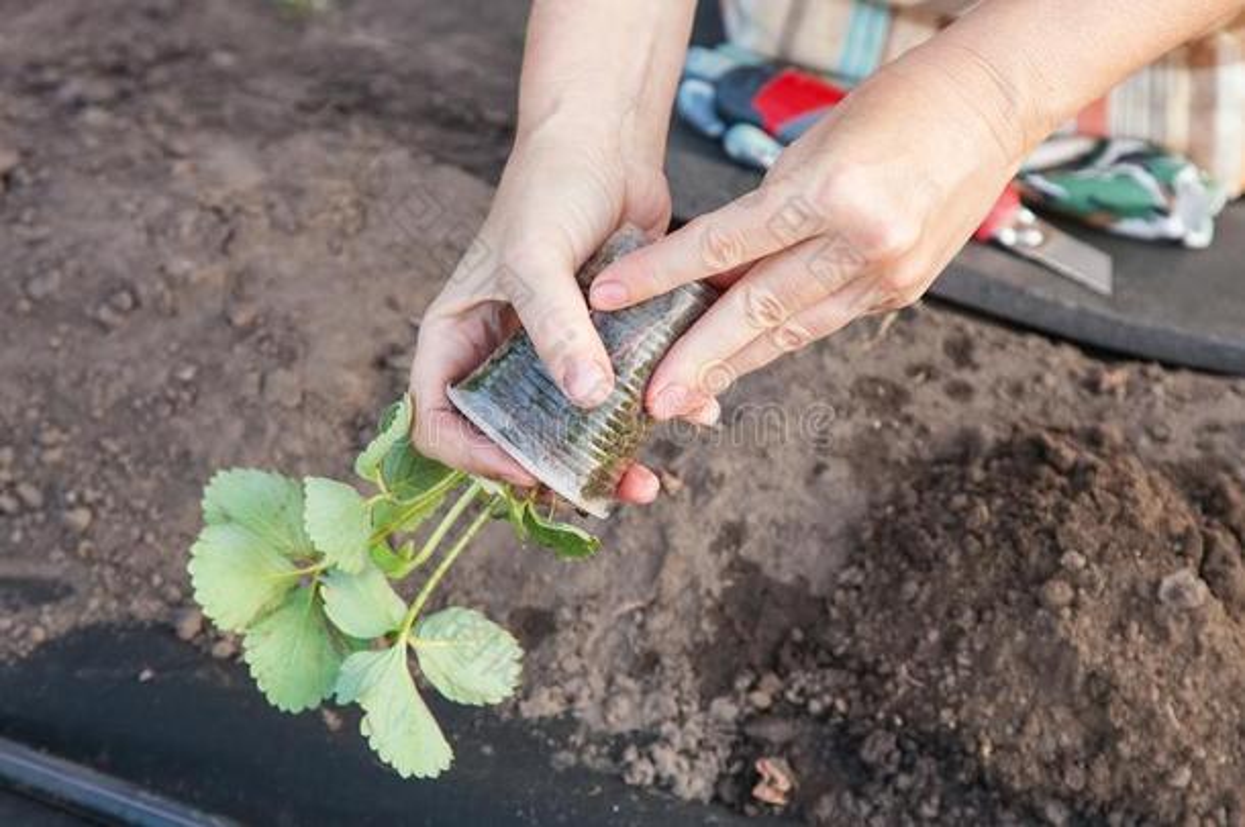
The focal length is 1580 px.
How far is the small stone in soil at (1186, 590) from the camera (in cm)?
64.6
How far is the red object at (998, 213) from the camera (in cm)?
82.4
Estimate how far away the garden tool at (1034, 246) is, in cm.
82.6
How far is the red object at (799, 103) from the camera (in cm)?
86.5
